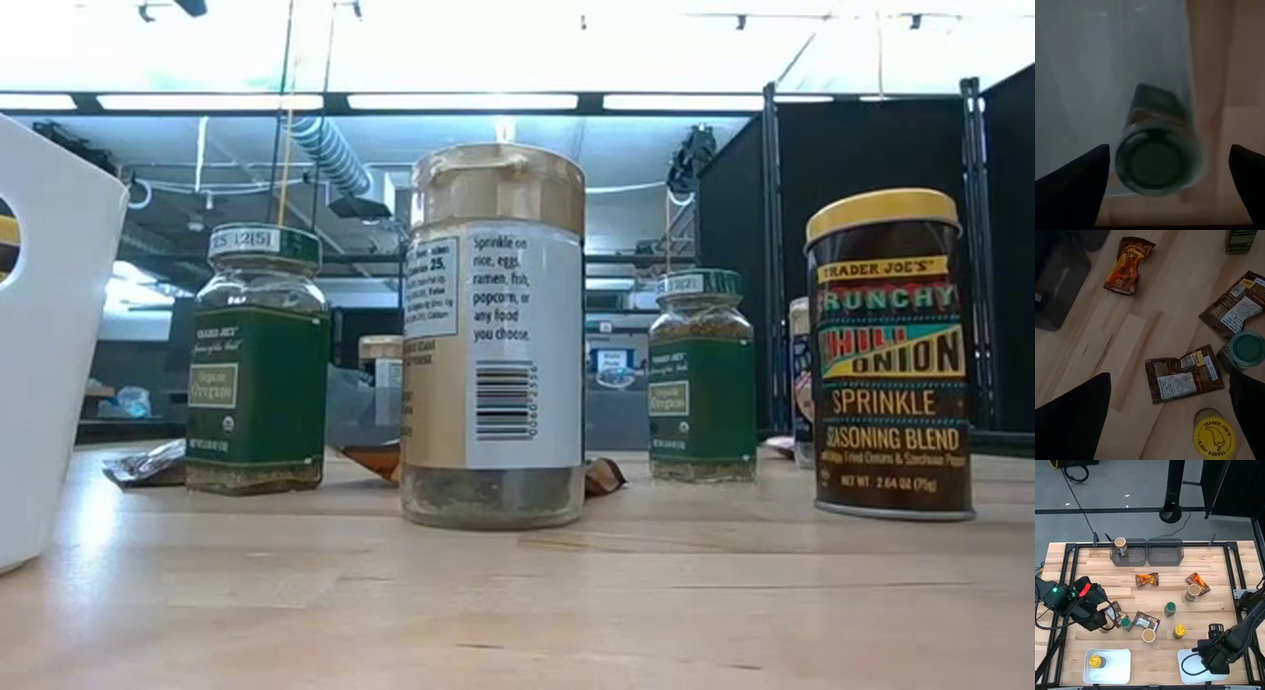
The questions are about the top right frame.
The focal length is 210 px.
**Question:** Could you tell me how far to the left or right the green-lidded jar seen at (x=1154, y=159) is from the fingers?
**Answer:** left: 9 mm

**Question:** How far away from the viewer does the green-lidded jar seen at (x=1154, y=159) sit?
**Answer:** 114 mm

